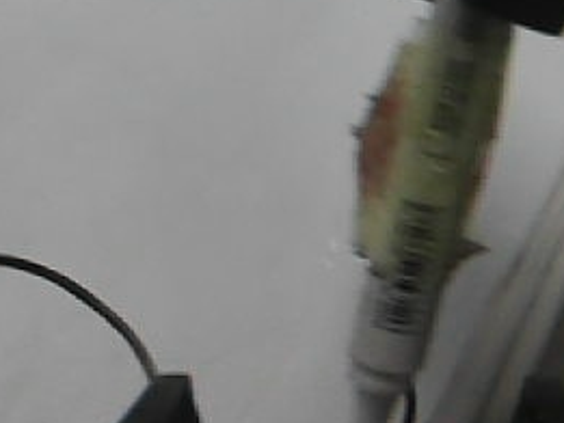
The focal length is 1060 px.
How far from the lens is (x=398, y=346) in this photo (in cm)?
18.6

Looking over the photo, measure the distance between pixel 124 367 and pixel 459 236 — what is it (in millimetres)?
110

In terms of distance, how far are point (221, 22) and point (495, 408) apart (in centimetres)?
13.9

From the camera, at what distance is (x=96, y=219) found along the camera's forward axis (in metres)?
0.28

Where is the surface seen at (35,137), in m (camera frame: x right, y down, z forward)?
(-0.065, -0.020, 0.287)

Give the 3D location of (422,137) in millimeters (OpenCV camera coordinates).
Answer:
(24, -13, 179)

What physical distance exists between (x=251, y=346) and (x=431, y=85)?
11.8cm

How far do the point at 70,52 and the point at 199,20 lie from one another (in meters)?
0.04

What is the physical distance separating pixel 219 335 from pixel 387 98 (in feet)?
0.35

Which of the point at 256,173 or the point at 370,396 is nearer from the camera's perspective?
the point at 370,396

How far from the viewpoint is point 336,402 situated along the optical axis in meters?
0.27

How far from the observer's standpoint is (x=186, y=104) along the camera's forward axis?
305 mm

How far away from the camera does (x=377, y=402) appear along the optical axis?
0.629 ft

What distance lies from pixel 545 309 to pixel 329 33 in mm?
108

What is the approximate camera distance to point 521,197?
1.059 feet

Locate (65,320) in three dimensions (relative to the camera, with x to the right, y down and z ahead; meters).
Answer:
(-0.052, 0.026, 0.266)

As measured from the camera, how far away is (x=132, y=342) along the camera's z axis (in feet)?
0.86

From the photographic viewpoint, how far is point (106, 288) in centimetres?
27.3

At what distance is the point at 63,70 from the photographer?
0.983 ft
